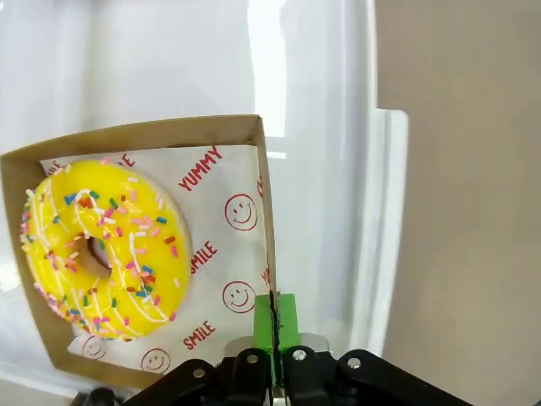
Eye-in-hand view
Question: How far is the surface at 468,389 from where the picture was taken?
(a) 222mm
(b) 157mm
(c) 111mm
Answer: (a) 222mm

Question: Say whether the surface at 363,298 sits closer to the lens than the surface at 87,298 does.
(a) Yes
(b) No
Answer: (b) No

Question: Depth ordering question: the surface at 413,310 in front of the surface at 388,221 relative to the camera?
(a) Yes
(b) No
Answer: (b) No

